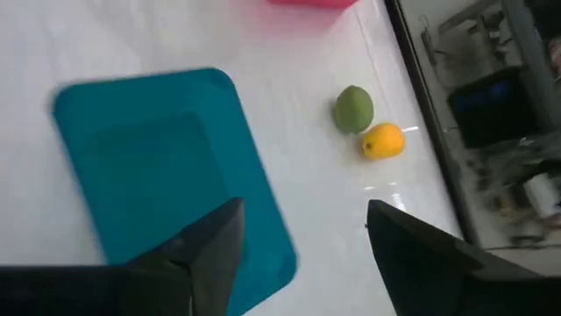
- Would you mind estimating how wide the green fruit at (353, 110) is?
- About 5.1 centimeters
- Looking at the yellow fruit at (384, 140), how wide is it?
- About 5.4 centimeters
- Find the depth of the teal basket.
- About 26.0 centimeters
